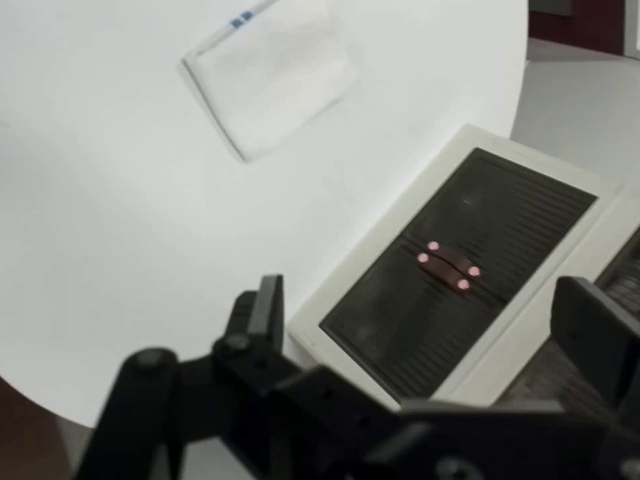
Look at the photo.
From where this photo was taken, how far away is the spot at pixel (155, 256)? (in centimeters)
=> 56.0 cm
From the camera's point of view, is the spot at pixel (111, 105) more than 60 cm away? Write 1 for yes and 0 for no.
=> 0
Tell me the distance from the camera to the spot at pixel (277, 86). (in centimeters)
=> 54.8 cm
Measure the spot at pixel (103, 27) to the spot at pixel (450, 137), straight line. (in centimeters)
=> 52.8 cm
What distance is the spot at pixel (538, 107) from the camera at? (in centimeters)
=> 115.4 cm
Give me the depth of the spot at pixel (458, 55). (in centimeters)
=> 70.5 cm
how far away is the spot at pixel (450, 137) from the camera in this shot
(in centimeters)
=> 77.7 cm
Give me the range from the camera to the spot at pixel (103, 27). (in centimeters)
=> 42.7 cm
